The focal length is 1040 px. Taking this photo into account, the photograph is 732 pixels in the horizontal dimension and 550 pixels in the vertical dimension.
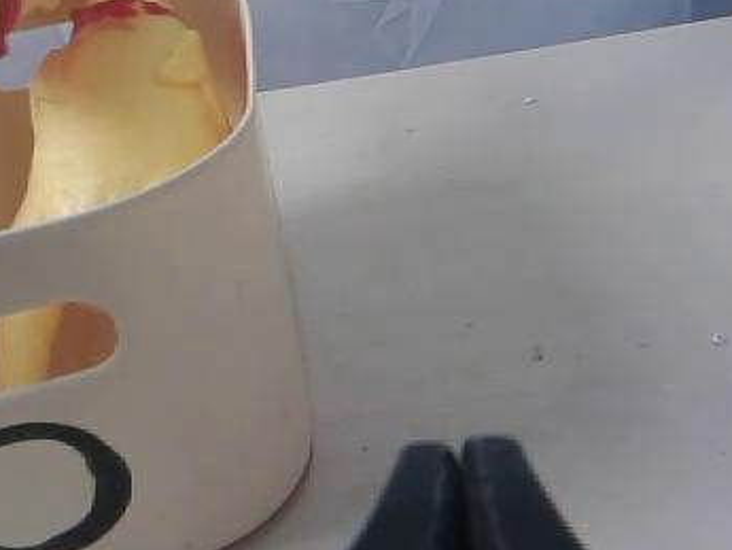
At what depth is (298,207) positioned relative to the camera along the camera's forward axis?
56.6cm

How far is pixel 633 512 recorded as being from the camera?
1.187 ft

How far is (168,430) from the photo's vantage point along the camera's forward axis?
0.342m

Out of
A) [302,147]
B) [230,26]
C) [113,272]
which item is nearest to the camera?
[113,272]

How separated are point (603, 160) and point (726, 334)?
0.158 meters

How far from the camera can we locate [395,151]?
60.1 centimetres

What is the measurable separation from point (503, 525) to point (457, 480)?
1.1 centimetres

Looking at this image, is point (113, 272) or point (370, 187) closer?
point (113, 272)

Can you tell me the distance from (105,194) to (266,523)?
133 mm

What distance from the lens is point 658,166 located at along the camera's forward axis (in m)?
0.548

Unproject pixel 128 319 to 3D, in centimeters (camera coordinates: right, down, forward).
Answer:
(-6.9, 1.3, 31.5)

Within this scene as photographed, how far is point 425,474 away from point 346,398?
32.8cm

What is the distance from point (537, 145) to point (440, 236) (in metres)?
0.102

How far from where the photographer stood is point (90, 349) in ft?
1.161

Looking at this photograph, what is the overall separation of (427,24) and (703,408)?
48.0cm

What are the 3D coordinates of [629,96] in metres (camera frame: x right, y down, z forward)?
(0.159, -0.108, 0.619)

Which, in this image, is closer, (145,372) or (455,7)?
(145,372)

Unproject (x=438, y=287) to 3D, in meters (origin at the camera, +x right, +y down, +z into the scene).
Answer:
(0.034, 0.006, 0.486)

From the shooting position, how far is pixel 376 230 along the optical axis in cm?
53.5

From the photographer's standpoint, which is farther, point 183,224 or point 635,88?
point 635,88

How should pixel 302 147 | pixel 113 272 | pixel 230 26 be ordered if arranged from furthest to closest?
pixel 302 147, pixel 230 26, pixel 113 272

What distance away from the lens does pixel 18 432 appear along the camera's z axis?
330 mm

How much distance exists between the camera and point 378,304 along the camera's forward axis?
48.3 cm
